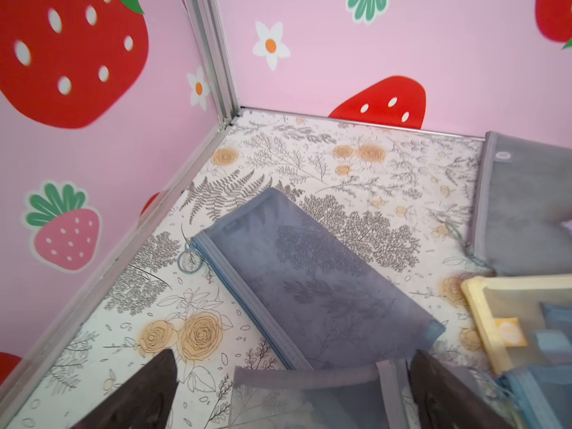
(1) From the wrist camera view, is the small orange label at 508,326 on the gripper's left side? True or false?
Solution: False
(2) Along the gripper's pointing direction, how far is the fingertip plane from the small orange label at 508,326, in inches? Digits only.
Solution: 3
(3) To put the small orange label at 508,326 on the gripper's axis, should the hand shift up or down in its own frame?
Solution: down
